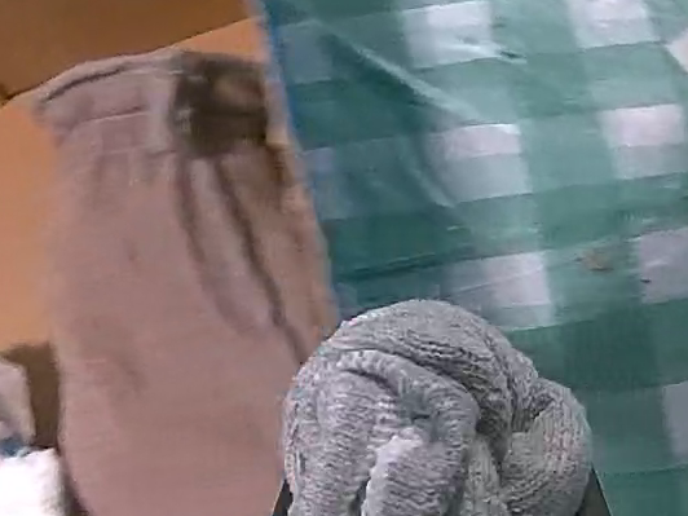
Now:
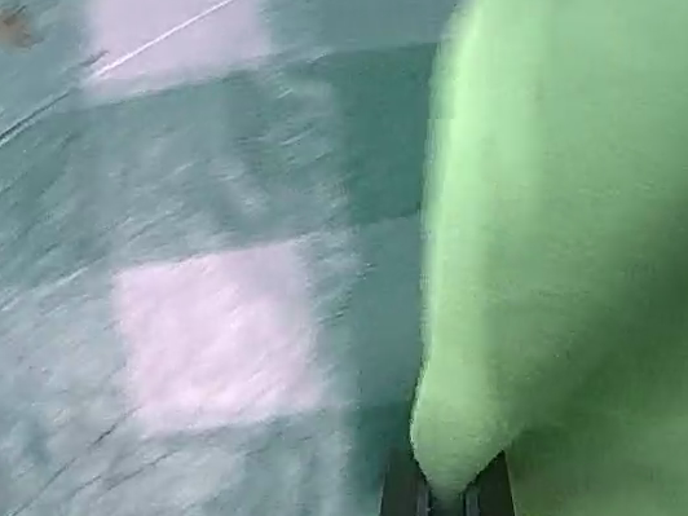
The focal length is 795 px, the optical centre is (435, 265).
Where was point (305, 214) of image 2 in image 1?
out of view
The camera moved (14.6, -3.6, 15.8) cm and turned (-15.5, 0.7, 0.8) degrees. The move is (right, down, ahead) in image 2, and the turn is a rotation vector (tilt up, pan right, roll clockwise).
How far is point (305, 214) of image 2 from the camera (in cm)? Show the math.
In image 1: out of view, so can't triangulate
Estimated depth ≈ 14.1 cm
